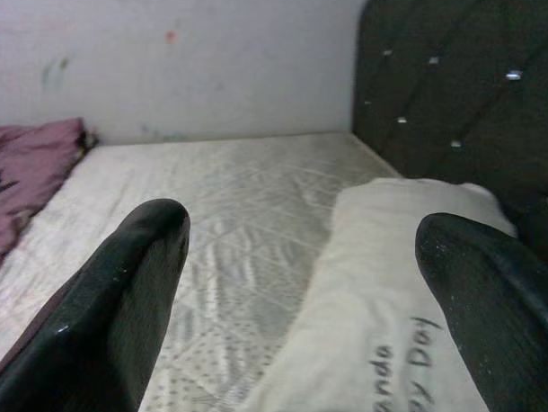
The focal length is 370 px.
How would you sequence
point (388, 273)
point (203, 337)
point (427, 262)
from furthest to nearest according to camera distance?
point (203, 337), point (388, 273), point (427, 262)

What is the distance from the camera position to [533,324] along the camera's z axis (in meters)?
0.06

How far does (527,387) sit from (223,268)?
69.7 cm

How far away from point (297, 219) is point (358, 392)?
0.55 meters

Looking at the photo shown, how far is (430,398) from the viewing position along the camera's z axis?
366 millimetres

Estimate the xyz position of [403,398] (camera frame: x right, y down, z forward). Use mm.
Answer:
(133, 196, 371)

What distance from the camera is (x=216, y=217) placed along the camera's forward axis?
3.003ft

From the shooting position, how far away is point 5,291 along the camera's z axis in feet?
2.25

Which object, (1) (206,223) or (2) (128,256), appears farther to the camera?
(1) (206,223)

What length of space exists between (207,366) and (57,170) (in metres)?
0.89

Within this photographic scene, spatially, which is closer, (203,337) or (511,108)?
(203,337)

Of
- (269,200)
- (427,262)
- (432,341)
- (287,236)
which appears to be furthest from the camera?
(269,200)

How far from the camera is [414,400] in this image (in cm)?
36.8

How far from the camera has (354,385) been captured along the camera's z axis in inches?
15.35

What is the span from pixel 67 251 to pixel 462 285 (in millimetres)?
865

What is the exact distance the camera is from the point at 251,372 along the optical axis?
526mm

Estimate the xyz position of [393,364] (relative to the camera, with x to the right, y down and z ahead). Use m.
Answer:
(0.128, 0.169, 0.389)

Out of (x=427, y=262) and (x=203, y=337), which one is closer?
(x=427, y=262)

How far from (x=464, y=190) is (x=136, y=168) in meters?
0.96

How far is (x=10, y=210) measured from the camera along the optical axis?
2.994ft

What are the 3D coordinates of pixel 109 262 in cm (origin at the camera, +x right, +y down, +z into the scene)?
(-3.1, 1.1, 7.0)

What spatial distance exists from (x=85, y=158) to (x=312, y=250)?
0.92 m

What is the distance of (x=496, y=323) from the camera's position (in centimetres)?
6.9
